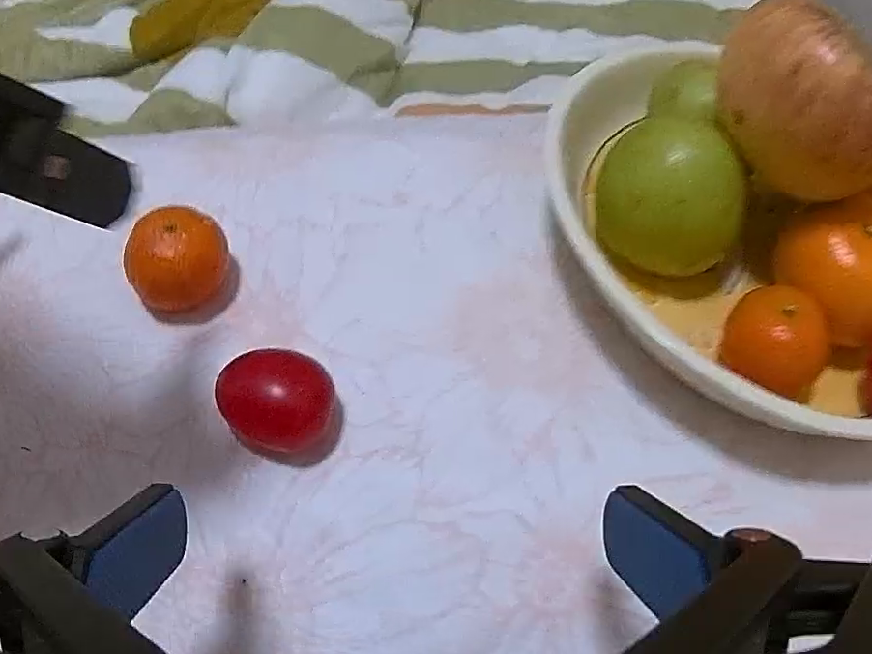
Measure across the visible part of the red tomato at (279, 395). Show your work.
Real size ≈ 3.2 cm
Edges: (264, 456), (292, 350)
Size in the image = √((292 - 264)² + (456 - 350)²) = 110 px
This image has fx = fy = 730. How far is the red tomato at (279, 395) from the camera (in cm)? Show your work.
Distance from the camera = focal length × real size / size in the image = 730 × 3.2 / 110 = 21.2 cm
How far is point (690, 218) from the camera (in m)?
0.221
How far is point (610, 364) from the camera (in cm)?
23.5
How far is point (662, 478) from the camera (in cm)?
21.1
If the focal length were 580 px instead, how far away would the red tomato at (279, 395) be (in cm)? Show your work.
Distance from the camera = focal length × real size / size in the image = 580 × 3.2 / 110 = 16.9 cm
